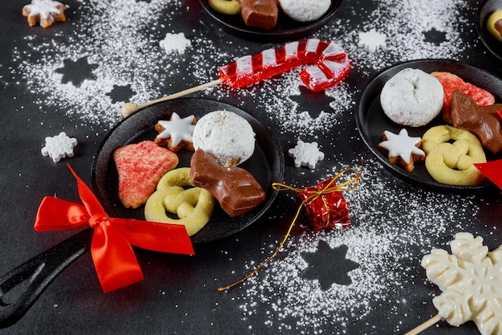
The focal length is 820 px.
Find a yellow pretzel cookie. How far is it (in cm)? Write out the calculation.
Location: (180, 202)
Endpoints: (153, 193), (212, 213)
Size in pixels = √((212 − 153)² + (213 − 193)²) = 62 px
True size ≈ 4.4 cm
Depth = focal length × true size / size in pixels = 820 × 4.4 / 62 = 58.2 cm
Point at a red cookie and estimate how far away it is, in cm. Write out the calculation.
Location: (141, 170)
Endpoints: (121, 201), (158, 145)
Size in pixels = √((158 − 121)² + (201 − 145)²) = 67 px
True size ≈ 4.9 cm
Depth = focal length × true size / size in pixels = 820 × 4.9 / 67 = 60.0 cm
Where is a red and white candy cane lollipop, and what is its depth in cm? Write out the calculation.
Location: (278, 63)
Endpoints: (123, 106), (346, 55)
Size in pixels = √((346 − 123)² + (106 − 55)²) = 229 px
True size ≈ 19.1 cm
Depth = focal length × true size / size in pixels = 820 × 19.1 / 229 = 68.4 cm
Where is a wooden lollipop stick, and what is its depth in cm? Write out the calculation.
Location: (134, 108)
Endpoints: (120, 112), (222, 80)
Size in pixels = √((222 − 120)² + (112 − 80)²) = 107 px
True size ≈ 8.4 cm
Depth = focal length × true size / size in pixels = 820 × 8.4 / 107 = 64.4 cm
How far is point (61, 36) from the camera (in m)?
0.729
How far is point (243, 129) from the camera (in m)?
0.596
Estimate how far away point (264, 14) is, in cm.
69.4
